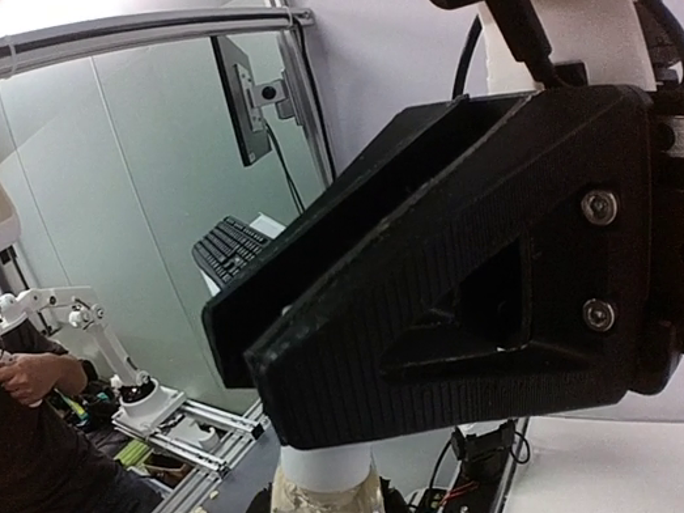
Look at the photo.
Q: I'm trying to figure out if the spot at pixel (340,151) or the spot at pixel (187,313) is closer to the camera. Which?
A: spot at pixel (340,151)
Q: Please report the distance between the lens and the spot at pixel (314,372). I need it in inches.
A: 2.4
Q: Which is closer: the spot at pixel (512,335), the spot at pixel (147,247)?
A: spot at pixel (512,335)
Q: closest to cam between the spot at pixel (602,20) and the spot at pixel (287,87)?
A: spot at pixel (602,20)
